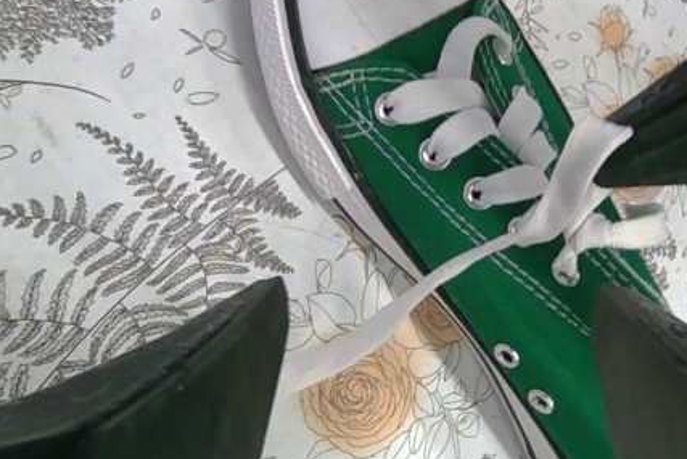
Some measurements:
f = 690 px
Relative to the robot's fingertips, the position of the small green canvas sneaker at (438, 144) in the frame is higher.
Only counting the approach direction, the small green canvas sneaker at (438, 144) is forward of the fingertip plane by 6.3 centimetres.
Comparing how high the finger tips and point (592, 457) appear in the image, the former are higher.
